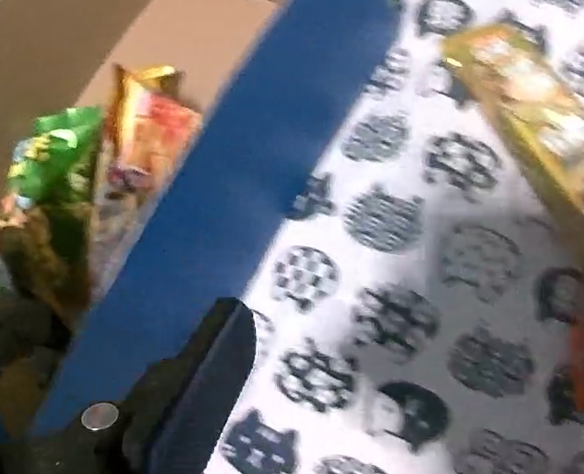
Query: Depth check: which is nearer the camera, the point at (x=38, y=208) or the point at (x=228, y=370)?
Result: The point at (x=228, y=370).
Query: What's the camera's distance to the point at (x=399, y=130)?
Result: 28.4 cm.
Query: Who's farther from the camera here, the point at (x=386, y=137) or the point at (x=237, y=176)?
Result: The point at (x=386, y=137).
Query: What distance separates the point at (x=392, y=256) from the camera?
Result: 26.9 cm.
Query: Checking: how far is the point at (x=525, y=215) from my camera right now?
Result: 26.0 cm.
